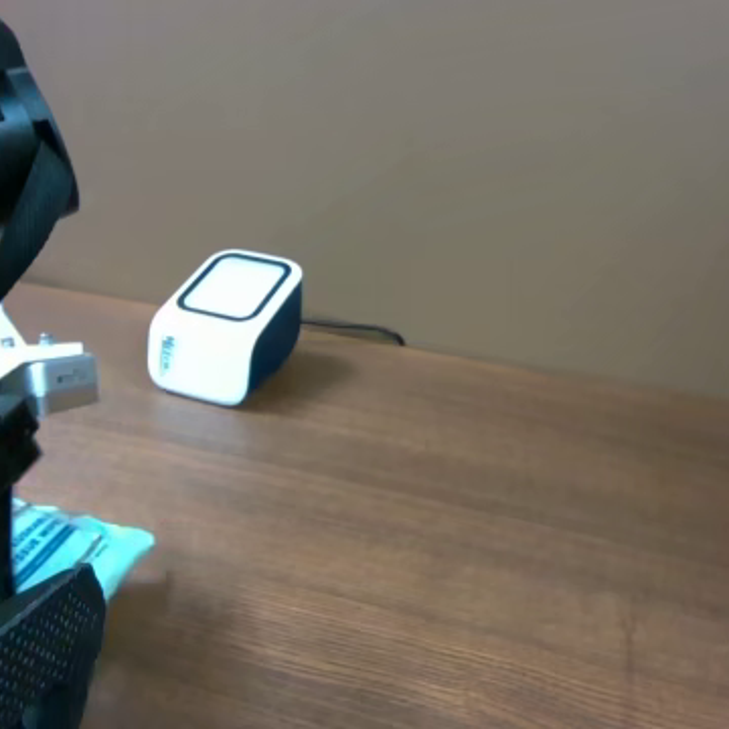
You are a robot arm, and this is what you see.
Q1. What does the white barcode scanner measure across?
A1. 10.9 centimeters

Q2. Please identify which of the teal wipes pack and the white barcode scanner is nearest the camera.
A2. The teal wipes pack

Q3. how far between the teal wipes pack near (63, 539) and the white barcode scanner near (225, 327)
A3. 22.2 centimeters

